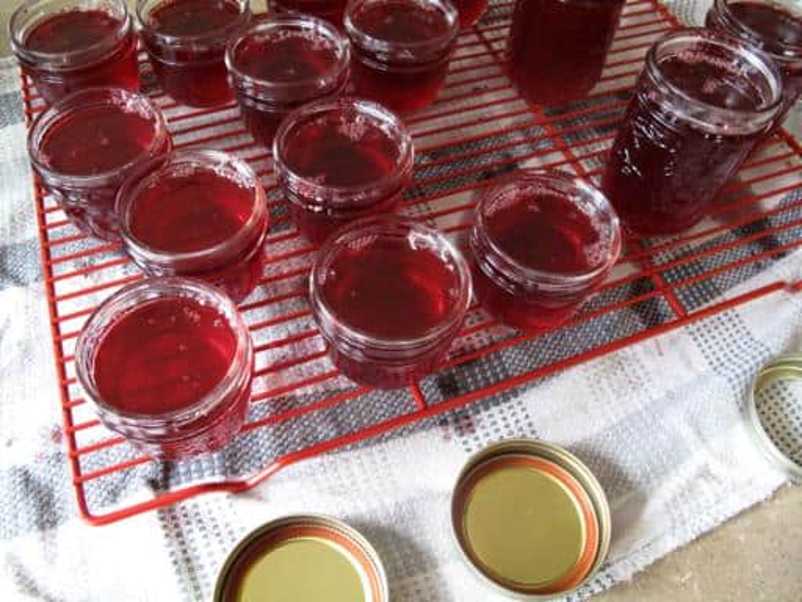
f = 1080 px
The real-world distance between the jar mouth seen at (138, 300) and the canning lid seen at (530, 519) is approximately 19 centimeters.
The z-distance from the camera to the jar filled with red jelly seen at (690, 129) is 47 centimeters.
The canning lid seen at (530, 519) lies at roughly 46 centimeters from the camera.
